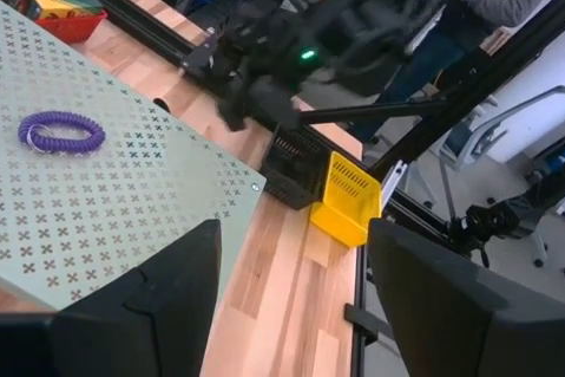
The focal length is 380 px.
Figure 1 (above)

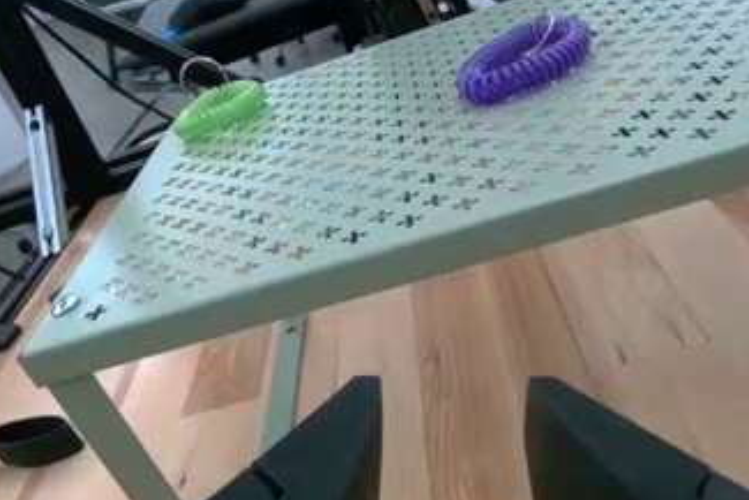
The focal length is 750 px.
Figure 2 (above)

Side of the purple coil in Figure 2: right.
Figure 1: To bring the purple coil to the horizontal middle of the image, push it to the right.
